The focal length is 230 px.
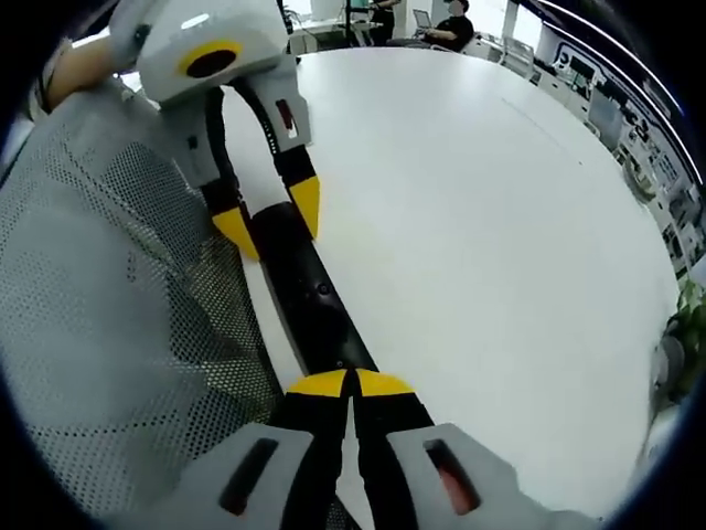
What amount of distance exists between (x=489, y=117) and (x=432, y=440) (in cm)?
44.0

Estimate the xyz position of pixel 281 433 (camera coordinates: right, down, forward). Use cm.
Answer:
(-2.0, 4.8, 5.2)

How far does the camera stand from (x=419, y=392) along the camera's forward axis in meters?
0.132

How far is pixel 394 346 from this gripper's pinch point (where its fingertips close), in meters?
0.026

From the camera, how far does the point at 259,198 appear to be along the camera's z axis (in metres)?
0.203

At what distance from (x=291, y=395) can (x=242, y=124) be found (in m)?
0.357

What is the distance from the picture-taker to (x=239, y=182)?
0.214 meters

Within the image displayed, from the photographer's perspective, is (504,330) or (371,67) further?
(371,67)

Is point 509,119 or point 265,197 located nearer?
point 265,197

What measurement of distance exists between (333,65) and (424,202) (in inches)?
18.17

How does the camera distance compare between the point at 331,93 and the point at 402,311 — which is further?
the point at 331,93

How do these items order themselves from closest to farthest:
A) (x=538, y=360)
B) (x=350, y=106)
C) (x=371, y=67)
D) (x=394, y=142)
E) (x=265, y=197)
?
(x=538, y=360), (x=265, y=197), (x=394, y=142), (x=350, y=106), (x=371, y=67)

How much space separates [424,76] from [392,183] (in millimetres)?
381

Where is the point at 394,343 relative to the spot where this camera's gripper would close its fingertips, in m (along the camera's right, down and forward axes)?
(0.018, -0.003, 0.019)

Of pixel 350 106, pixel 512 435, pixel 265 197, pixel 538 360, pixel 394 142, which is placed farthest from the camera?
pixel 350 106

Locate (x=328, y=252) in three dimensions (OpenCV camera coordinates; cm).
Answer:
(-1.7, -1.0, 17.8)

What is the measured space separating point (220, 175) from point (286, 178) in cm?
4.4

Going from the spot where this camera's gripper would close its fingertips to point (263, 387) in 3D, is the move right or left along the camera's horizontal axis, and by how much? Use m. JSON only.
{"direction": "left", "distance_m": 0.071}

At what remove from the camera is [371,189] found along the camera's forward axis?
0.674ft

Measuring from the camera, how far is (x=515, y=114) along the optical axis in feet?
1.024

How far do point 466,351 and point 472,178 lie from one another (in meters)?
0.178

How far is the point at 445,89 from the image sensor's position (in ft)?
1.079

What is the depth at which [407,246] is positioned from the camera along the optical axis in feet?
0.587

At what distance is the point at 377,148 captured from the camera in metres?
0.233

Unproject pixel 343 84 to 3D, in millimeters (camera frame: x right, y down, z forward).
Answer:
(-13, -325, 327)

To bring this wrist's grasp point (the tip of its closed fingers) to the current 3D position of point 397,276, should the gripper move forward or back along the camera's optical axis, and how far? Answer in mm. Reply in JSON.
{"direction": "forward", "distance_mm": 40}

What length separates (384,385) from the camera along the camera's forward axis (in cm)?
8.8
